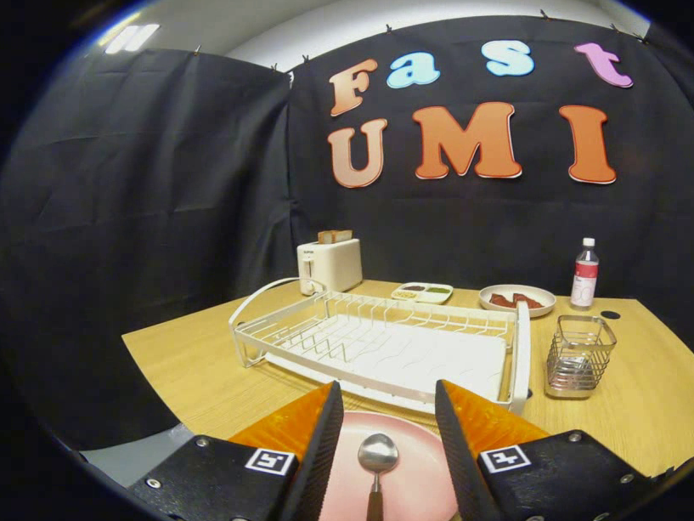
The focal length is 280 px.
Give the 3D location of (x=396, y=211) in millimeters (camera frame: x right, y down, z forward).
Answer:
(161, -190, 905)

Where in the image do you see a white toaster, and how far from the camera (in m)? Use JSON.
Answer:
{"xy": [330, 264], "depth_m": 0.686}

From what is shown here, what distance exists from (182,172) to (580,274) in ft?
4.178

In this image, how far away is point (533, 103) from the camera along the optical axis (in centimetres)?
55.1

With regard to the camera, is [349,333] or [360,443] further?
[349,333]

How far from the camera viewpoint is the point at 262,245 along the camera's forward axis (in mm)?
1112

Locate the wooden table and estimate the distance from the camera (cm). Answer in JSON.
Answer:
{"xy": [200, 363], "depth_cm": 37.4}

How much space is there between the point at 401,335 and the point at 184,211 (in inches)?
35.28

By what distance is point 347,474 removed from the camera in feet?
0.553

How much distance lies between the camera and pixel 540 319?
445 mm

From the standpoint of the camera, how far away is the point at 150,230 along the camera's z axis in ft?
2.617

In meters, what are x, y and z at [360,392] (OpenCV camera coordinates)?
(0.011, 0.173, 0.287)

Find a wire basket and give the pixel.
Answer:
[580,356]

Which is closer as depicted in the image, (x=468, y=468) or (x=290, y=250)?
(x=468, y=468)

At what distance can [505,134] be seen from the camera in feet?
2.082

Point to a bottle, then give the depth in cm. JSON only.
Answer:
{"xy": [584, 274], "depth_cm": 44.1}

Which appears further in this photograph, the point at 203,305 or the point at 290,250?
the point at 290,250

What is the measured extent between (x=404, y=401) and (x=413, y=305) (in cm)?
21.2

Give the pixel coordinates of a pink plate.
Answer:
(417,494)

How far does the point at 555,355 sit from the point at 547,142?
693 mm

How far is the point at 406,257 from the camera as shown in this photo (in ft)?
2.993

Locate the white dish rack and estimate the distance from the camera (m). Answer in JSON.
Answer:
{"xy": [379, 350], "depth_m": 0.392}

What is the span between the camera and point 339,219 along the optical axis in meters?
1.061
